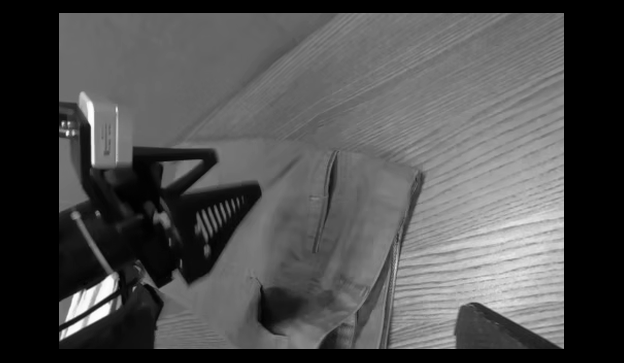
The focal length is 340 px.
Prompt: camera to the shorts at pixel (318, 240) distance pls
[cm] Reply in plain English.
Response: From the lens, the shorts at pixel (318, 240) is about 42 centimeters away.

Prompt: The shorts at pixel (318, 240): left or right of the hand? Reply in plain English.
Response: For alignment with the shorts at pixel (318, 240), the direction of travel is right.

